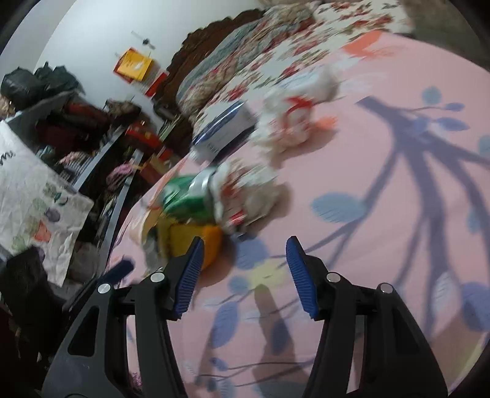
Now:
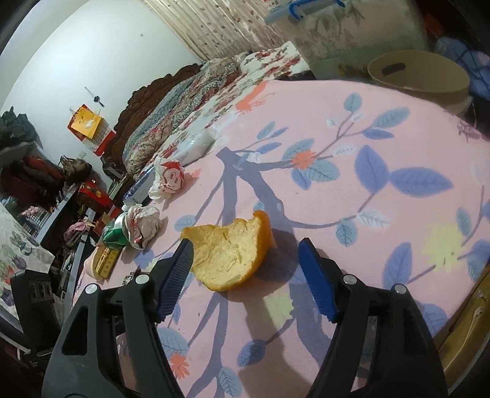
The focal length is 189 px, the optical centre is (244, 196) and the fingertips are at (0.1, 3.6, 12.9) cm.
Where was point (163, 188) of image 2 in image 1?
[280, 137]
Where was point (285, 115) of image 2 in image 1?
[448, 86]
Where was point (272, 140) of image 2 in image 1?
[451, 114]
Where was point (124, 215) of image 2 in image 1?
[210, 175]
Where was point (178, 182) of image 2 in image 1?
[307, 130]
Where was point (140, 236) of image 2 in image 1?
[241, 214]
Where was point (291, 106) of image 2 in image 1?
[447, 76]
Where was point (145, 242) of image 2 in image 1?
[249, 223]
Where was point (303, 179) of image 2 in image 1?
out of view
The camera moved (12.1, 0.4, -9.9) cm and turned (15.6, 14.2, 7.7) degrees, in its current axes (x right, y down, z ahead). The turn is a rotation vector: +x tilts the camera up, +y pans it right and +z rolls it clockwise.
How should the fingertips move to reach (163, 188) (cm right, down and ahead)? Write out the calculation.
Same point in image 1: (280, 137)
Lens distortion: too large to triangulate
Depth ≈ 29.9 cm
Right of the camera ≈ -13.7 cm
Down from the camera ≈ -1.3 cm
From the fingertips = (right, down, depth) - fingertips = (-13.7, -1.3, 29.9) - (0.1, 3.6, 12.9) = (-13.8, -4.9, 17.0) cm
Between the fingers? no
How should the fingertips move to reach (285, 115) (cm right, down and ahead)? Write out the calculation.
Same point in image 1: (448, 86)
Lens distortion: too large to triangulate
Depth ≈ 26.3 cm
Right of the camera ≈ 6.2 cm
Down from the camera ≈ -12.2 cm
From the fingertips = (right, down, depth) - fingertips = (6.2, -12.2, 26.3) - (0.1, 3.6, 12.9) = (6.1, -15.8, 13.4) cm
Between the fingers? no
